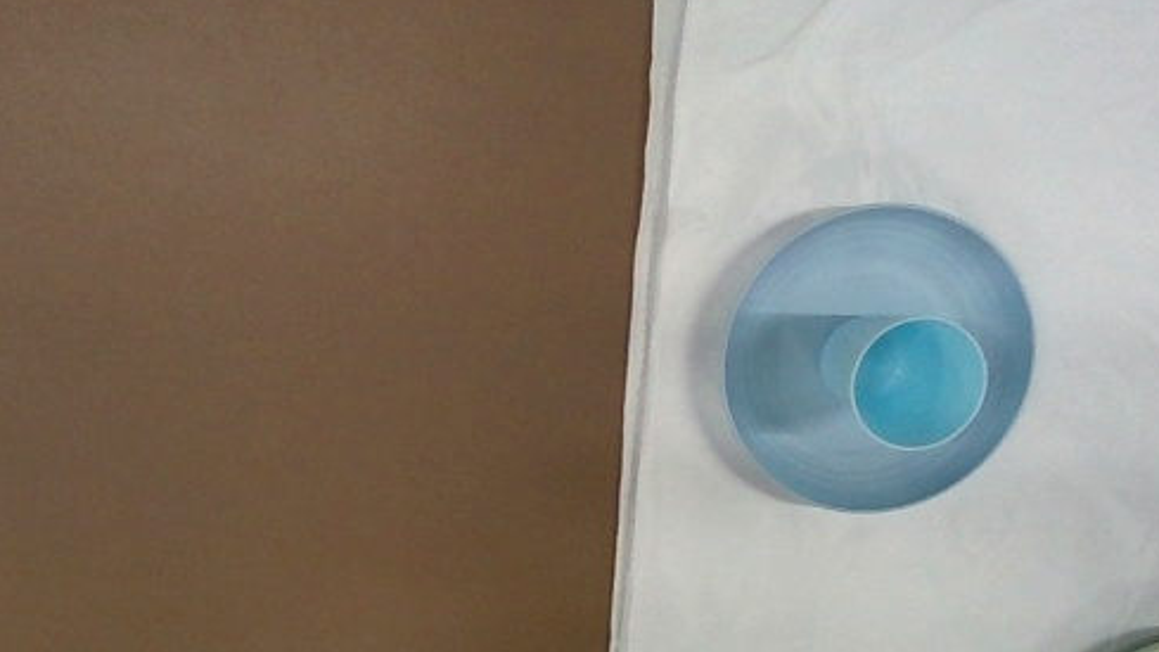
1. Let me know whether the blue plate exceeds 100 millimeters in width.
yes
2. Range to the blue plate? Reply in plain English.
Depth: 596 millimeters.
